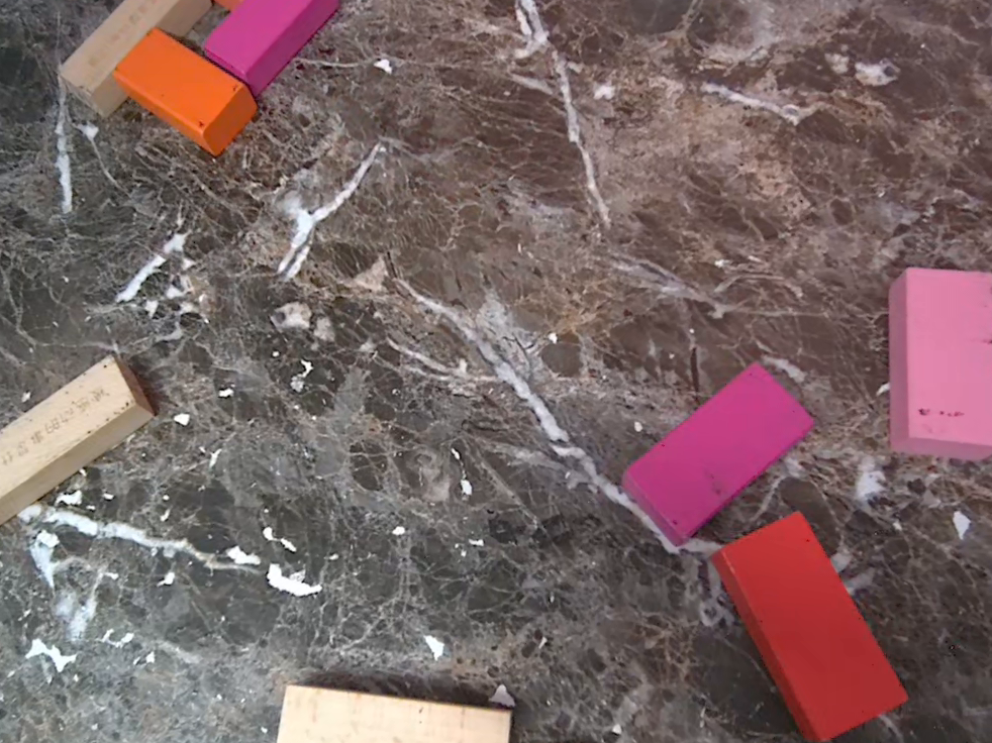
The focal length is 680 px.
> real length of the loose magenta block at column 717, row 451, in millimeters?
63 millimeters, roughly.
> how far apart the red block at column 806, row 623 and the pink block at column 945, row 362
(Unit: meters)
Looks like 0.098 meters.
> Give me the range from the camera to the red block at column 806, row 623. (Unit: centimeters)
The depth is 21.3 centimeters.
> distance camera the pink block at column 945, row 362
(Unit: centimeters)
Roughly 23.0 centimeters.
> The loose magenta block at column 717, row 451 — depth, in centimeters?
Close to 23.1 centimeters.
